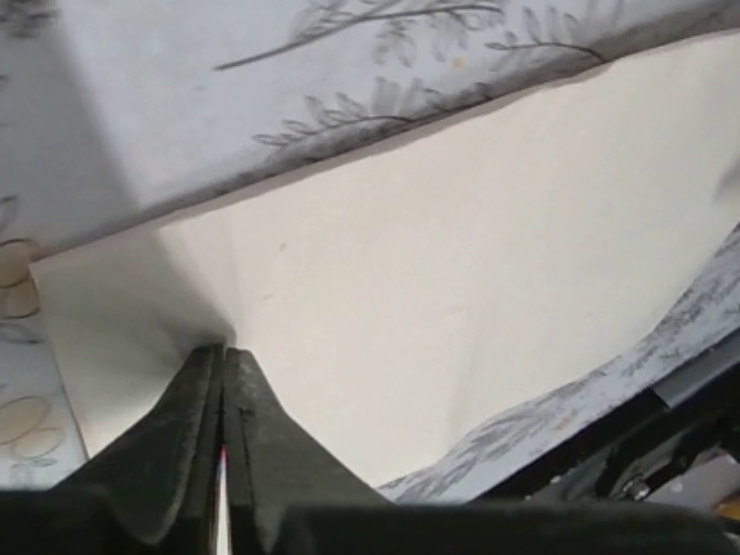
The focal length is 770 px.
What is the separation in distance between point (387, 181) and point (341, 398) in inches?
2.73

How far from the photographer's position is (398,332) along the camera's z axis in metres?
0.184

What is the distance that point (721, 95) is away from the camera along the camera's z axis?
19.7 centimetres

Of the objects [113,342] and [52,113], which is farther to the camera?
[113,342]

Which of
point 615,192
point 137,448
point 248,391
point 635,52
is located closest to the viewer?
point 137,448

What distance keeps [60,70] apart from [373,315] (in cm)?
9.9

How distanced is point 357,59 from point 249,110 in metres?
0.019

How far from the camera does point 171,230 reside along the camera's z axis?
0.116 metres

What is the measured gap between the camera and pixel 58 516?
3.1 cm

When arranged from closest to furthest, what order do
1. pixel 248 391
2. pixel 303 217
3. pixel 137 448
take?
pixel 137 448 → pixel 248 391 → pixel 303 217

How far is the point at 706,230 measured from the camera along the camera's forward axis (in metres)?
0.256

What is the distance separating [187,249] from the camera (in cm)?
12.2

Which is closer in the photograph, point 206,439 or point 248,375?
point 206,439

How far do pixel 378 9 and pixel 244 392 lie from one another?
0.195ft

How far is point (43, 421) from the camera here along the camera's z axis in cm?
13.0

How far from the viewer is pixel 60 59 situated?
0.287 ft

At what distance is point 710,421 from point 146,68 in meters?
0.389

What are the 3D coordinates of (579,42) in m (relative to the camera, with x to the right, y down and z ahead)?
(0.038, -0.044, 0.150)

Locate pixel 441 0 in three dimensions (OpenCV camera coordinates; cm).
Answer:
(1.0, -4.2, 12.1)

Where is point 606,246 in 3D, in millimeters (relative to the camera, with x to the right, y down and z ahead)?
(62, -8, 221)

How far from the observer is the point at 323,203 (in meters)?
0.135

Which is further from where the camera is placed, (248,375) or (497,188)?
(497,188)

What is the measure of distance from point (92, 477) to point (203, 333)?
0.061 m
